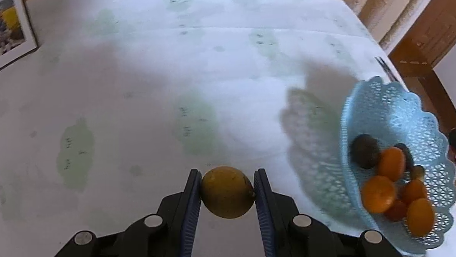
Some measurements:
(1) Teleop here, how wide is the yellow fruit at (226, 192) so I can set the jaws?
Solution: approximately 27 mm
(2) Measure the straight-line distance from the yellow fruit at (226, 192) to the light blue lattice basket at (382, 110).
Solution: approximately 264 mm
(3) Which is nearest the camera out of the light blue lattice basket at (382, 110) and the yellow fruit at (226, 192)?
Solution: the yellow fruit
